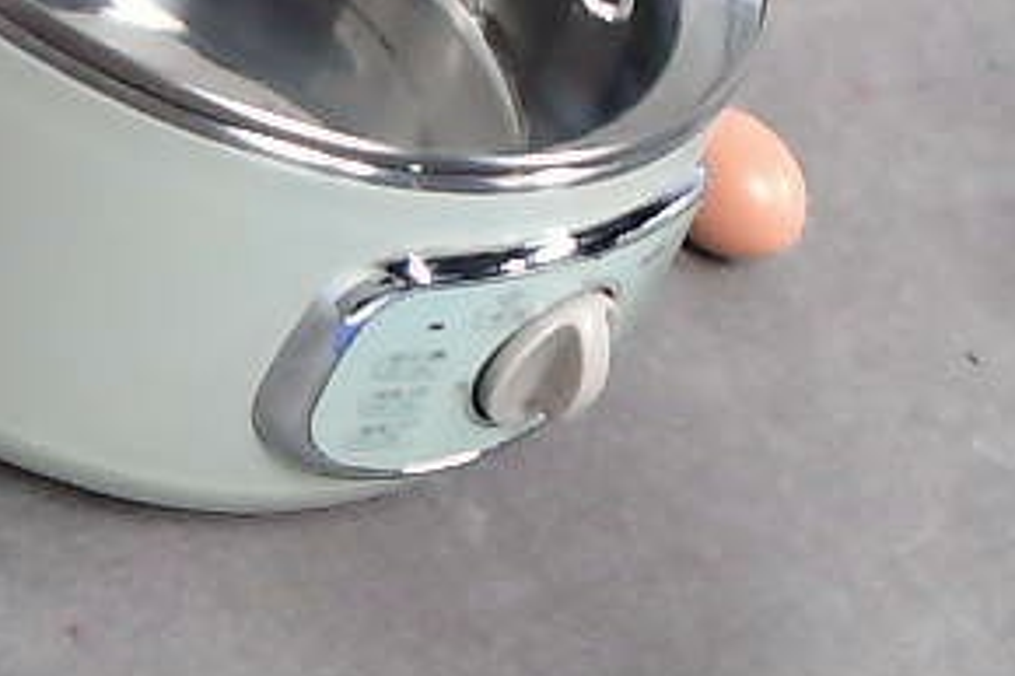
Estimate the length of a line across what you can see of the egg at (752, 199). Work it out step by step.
Real size ≈ 4.5 cm
Endpoints: (742, 257), (767, 126)
Apparent size = √((767 - 742)² + (257 - 126)²) = 133 px
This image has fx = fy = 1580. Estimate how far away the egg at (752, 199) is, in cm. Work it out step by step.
Distance = focal length · real size / apparent size = 1580 · 4.5 / 133 = 53.5 cm
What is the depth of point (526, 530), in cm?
44.7
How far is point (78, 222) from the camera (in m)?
0.30
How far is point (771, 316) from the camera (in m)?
0.54
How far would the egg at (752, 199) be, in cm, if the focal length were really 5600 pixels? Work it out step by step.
Distance = focal length · real size / apparent size = 5600 · 4.5 / 133 = 189.5 cm
